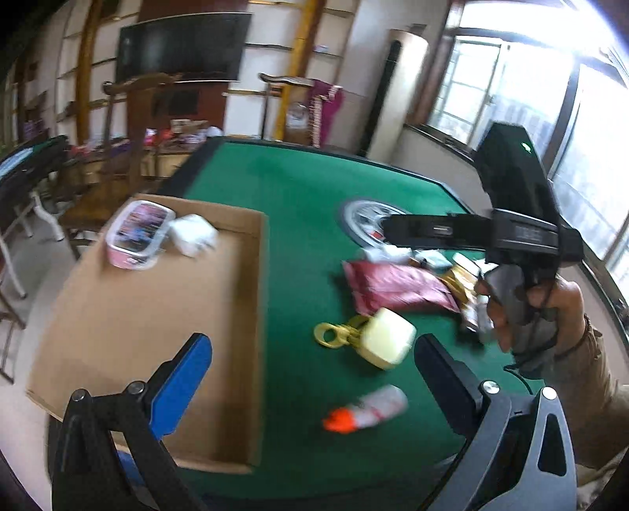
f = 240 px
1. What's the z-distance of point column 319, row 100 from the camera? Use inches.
43.1 inches
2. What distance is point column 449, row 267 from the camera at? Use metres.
0.393 metres
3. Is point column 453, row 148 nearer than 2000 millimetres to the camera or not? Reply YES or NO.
YES
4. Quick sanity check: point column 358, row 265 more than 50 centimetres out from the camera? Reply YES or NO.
NO
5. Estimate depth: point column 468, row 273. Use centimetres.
35.8 centimetres
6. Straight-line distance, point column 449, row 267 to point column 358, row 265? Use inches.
8.2 inches
